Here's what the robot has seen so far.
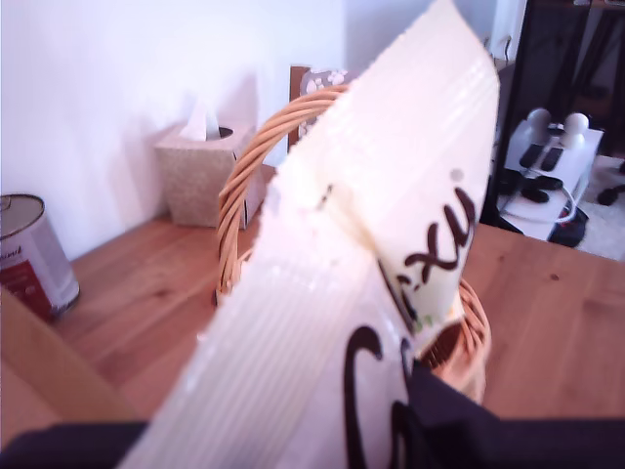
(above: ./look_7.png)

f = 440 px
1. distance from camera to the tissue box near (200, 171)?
approx. 59.0 cm
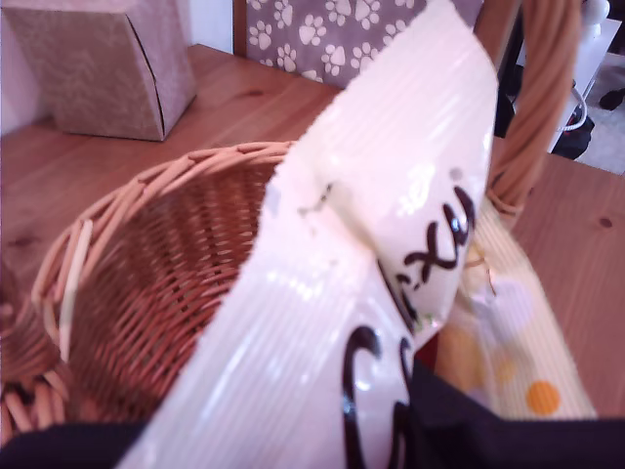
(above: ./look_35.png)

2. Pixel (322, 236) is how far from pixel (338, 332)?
approx. 1.7 cm
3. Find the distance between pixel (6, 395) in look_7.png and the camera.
approx. 27.3 cm
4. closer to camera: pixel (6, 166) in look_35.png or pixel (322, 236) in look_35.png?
pixel (322, 236) in look_35.png
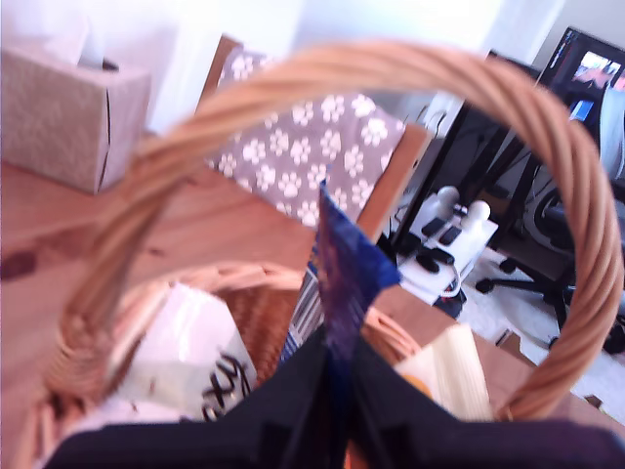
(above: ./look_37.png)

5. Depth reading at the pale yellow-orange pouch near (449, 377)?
approx. 20.5 cm
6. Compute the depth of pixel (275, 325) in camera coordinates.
approx. 26.7 cm
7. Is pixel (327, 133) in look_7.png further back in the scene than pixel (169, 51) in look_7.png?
no
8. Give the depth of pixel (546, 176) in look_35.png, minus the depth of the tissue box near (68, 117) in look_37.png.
-5.8 cm
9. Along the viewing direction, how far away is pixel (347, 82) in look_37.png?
approx. 11.8 cm
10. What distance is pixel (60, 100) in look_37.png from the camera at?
approx. 43.2 cm
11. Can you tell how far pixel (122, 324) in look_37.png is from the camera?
approx. 17.2 cm
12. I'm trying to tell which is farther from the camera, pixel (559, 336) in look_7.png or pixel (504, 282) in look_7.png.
pixel (504, 282) in look_7.png
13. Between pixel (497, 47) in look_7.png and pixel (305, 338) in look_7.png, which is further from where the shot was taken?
pixel (497, 47) in look_7.png
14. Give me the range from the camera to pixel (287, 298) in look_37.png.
approx. 25.4 cm
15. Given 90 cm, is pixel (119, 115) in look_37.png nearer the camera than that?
yes
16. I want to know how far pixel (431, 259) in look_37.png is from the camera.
approx. 135.4 cm
